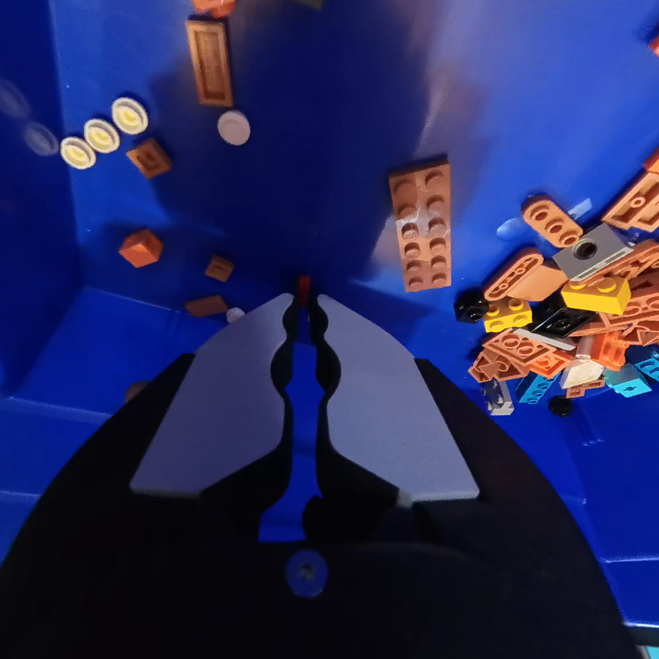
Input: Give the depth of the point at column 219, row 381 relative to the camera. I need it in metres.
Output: 0.086m
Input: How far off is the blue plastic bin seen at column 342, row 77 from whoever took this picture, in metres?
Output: 0.082m
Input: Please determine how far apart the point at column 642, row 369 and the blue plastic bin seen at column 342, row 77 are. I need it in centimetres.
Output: 17.4cm
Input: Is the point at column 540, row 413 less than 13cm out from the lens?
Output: No
